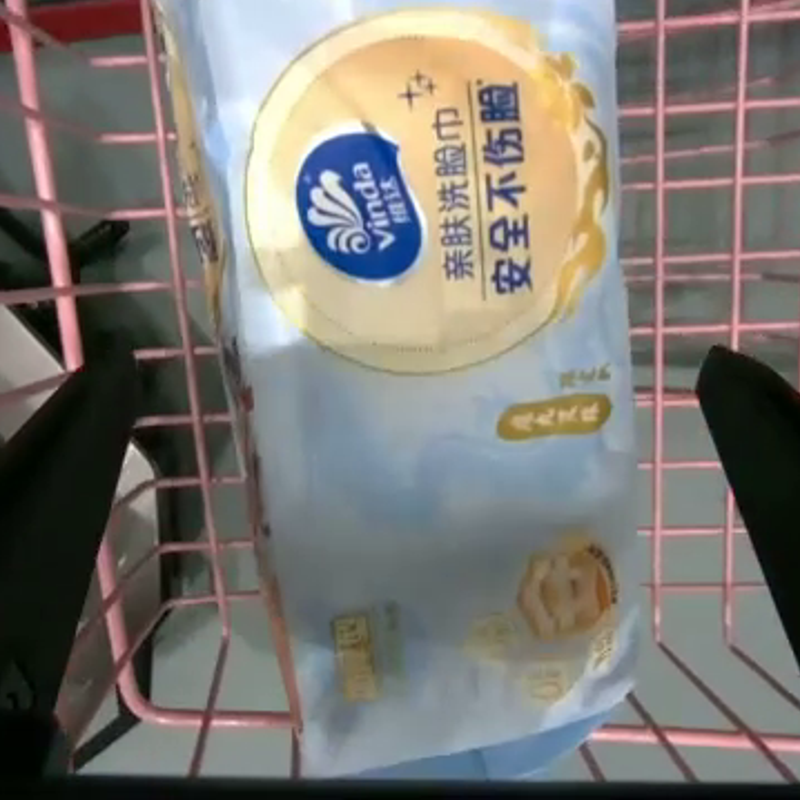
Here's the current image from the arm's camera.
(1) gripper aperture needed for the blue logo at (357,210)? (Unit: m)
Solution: roughly 0.019 metres
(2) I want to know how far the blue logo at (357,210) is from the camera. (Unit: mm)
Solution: roughly 127 millimetres
